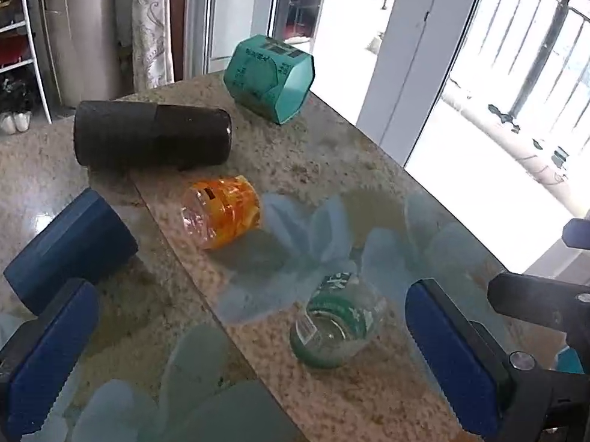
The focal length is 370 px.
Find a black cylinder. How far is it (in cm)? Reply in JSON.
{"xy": [116, 133], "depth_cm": 36.7}
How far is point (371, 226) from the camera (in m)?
0.406
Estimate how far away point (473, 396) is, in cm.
6.5
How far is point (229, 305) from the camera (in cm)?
32.1
